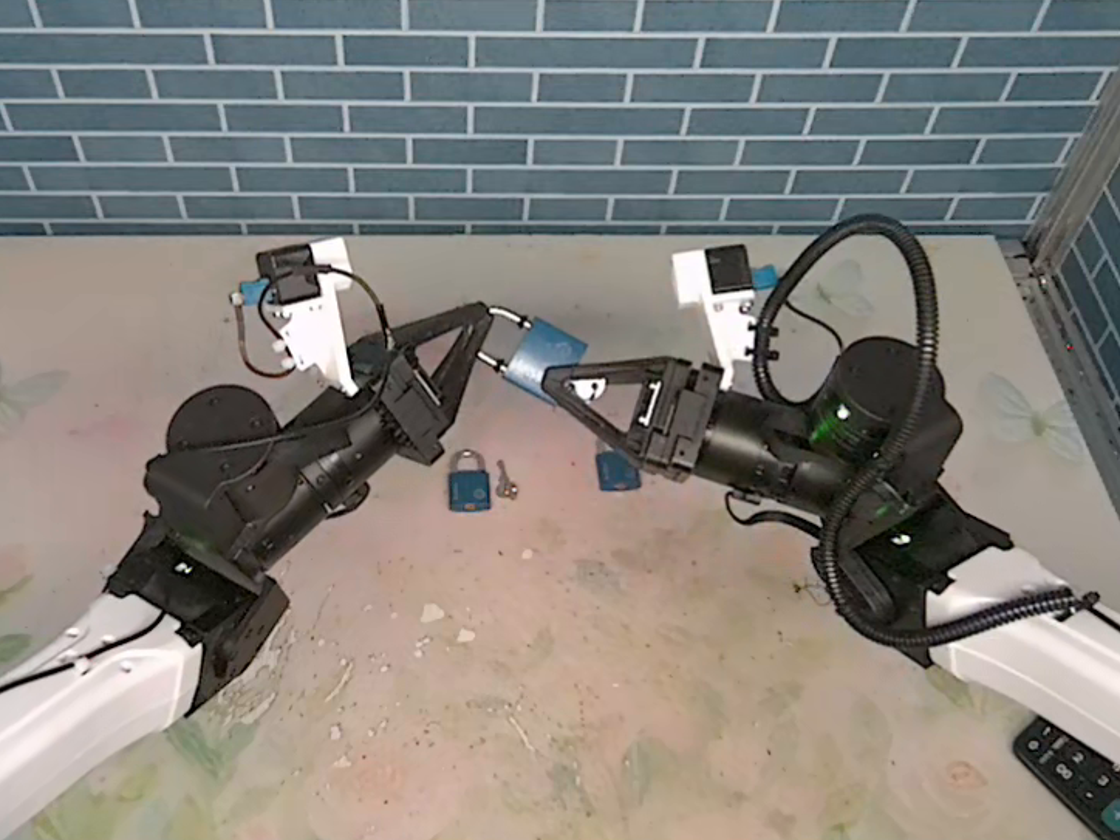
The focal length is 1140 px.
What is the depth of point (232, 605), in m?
0.61
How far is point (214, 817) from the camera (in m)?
0.85
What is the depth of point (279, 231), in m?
1.25
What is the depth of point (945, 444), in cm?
58.7
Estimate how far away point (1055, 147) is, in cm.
118.3
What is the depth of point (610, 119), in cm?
114.1
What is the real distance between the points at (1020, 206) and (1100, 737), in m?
0.85
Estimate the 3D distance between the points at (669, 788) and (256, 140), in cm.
72.4
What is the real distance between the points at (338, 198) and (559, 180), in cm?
23.7
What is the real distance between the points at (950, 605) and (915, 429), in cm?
9.6
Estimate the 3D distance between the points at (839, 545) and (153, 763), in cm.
55.8
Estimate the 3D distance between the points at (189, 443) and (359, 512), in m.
0.15
